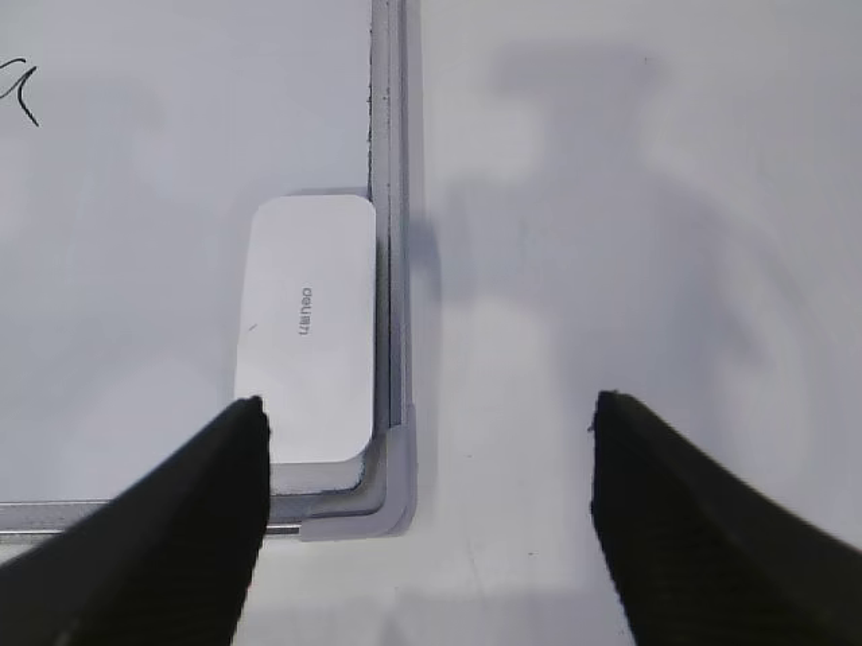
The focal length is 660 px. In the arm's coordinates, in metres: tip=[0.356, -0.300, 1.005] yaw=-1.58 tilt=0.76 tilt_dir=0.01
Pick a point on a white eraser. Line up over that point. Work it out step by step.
White eraser: pixel (306, 322)
Going straight down, the gripper lands at: (427, 491)
Gap right in the image ≈ -0.055 m
Gap up in the image ≈ 0.071 m
Image right, in the arm's axes = (cos(yaw), sin(yaw)) = (cos(-1.58), sin(-1.58)) = (-0.009, -1.000)
Image up, in the arm's axes = (-sin(yaw), cos(yaw)) = (1.000, -0.009)
Move = gap right × image right + gap up × image up = -0.055 × (-0.009, -1.000) + 0.071 × (1.000, -0.009) = (0.071, 0.054) m
New position = tip + move = (0.356, -0.300) + (0.071, 0.054) = (0.427, -0.246) m
Length of the move = √(0.071² + 0.054²) = 0.089 m
Lined up already (within 0.02 m)? 0.089 ≥ 0.02, so no
